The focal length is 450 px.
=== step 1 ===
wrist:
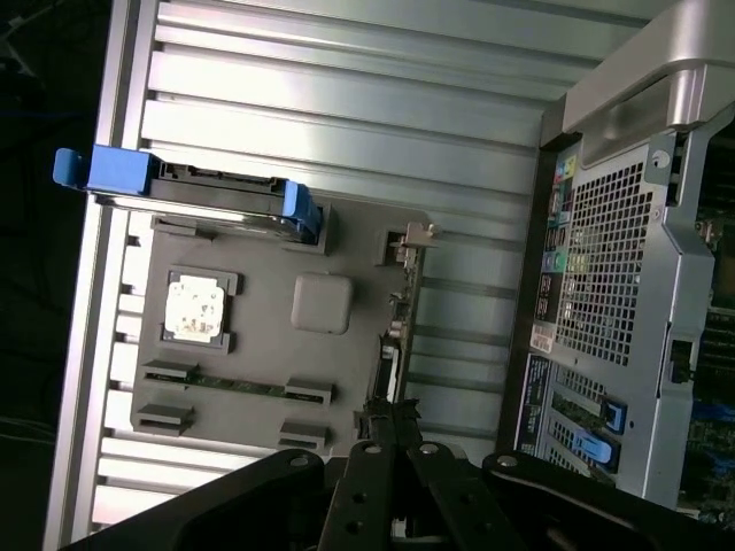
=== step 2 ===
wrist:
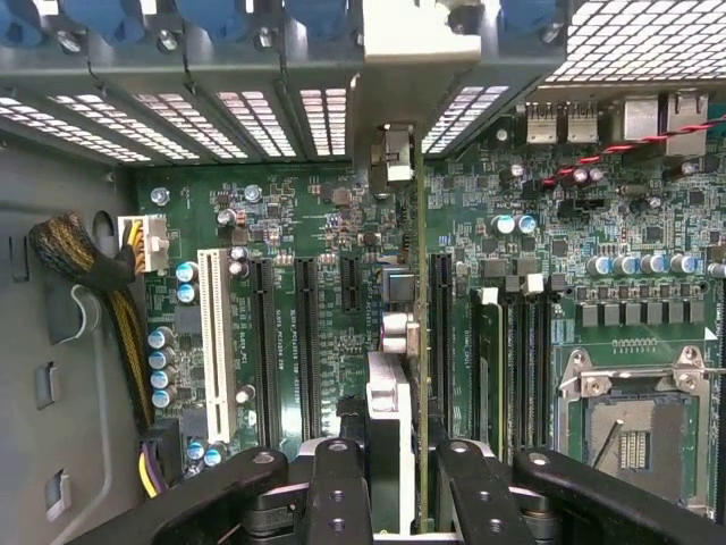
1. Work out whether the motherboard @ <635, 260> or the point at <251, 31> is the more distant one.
The motherboard @ <635, 260>
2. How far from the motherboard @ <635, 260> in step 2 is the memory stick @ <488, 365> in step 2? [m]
0.085 m
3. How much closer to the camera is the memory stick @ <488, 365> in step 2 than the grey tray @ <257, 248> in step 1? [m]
0.165 m
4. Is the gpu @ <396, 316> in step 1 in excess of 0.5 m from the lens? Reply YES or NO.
NO
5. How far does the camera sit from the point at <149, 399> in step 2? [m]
0.204 m
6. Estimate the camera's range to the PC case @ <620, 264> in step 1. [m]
0.251 m
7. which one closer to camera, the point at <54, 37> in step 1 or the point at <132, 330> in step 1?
The point at <132, 330> in step 1
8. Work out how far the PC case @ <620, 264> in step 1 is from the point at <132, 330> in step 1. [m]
0.360 m
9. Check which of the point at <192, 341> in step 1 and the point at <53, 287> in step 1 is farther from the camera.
The point at <53, 287> in step 1
